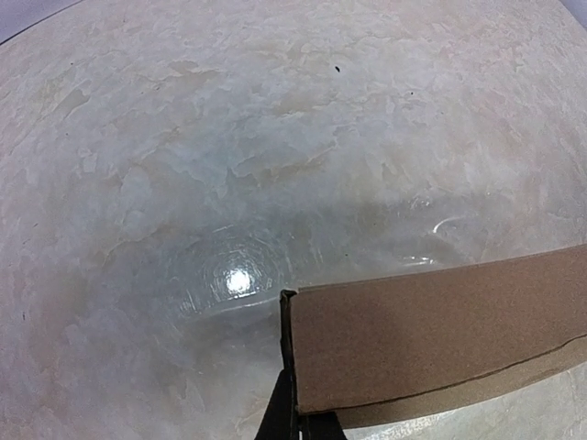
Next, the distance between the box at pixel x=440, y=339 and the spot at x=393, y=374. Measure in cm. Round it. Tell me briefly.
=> The 3D distance between the box at pixel x=440, y=339 and the spot at x=393, y=374 comes to 2 centimetres.
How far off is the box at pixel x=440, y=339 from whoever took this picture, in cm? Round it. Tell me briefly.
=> From where the picture was taken, the box at pixel x=440, y=339 is about 9 centimetres away.
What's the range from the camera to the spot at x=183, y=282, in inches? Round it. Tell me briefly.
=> Measured from the camera, the spot at x=183, y=282 is 8 inches away.
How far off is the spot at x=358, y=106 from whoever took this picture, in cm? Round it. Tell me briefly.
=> The spot at x=358, y=106 lies at roughly 24 centimetres from the camera.
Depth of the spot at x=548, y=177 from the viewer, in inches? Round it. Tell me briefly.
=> Looking through the camera, the spot at x=548, y=177 is about 9 inches away.
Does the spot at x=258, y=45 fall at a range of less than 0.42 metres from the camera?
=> yes
